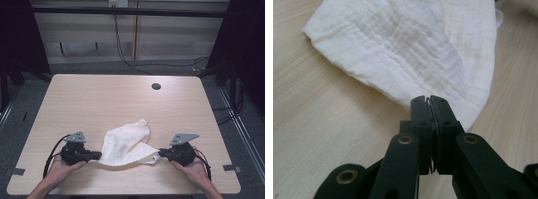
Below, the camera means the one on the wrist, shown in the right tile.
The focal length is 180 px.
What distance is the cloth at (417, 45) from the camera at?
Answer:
Approx. 13.2 centimetres
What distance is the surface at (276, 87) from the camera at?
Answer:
Approx. 12.9 centimetres
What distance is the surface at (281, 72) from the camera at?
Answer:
Approx. 13.5 centimetres
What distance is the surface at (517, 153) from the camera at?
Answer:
Approx. 15.6 centimetres
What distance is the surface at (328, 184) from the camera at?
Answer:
Approx. 5.4 centimetres
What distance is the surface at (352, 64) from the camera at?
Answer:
Approx. 12.1 centimetres
